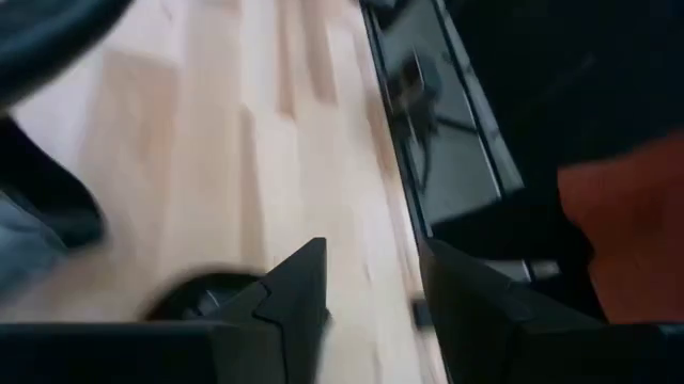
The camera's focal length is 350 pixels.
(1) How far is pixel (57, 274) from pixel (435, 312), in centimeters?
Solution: 17.2 centimeters.
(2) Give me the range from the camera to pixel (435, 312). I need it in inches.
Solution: 3.7 inches.
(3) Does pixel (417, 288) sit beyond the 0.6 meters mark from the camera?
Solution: No.
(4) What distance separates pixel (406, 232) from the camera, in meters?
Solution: 0.284 meters.
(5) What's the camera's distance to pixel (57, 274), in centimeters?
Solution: 16.0 centimeters.
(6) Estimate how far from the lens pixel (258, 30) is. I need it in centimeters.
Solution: 30.0 centimeters.
